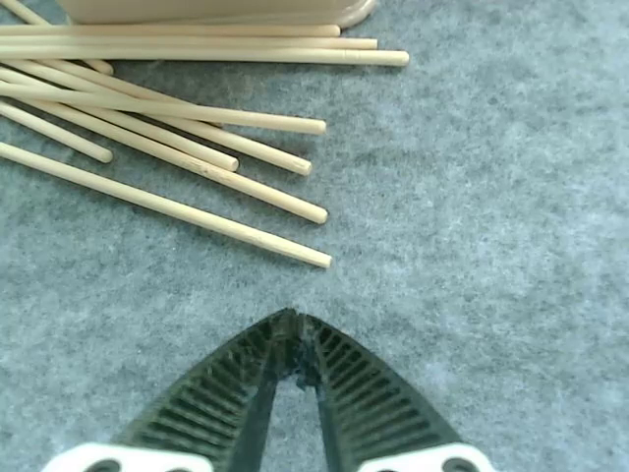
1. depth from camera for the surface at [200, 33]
approximately 18.8 centimeters
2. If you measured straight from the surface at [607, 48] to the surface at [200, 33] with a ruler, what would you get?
approximately 16.3 centimeters
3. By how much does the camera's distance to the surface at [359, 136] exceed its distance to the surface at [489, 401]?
approximately 3.6 centimeters
